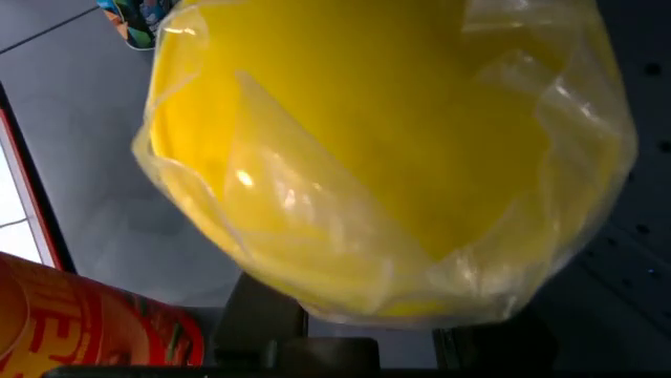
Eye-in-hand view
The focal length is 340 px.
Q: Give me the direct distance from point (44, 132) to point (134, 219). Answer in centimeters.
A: Approximately 14.9 centimeters.
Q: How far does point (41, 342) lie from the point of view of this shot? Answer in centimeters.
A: Approximately 12.2 centimeters.
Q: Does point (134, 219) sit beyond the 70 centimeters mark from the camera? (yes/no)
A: No.
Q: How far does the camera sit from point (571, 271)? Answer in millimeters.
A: Approximately 230 millimeters.
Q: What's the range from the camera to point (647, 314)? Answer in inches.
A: Approximately 8.4 inches.
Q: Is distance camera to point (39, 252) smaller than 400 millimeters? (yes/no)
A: Yes.
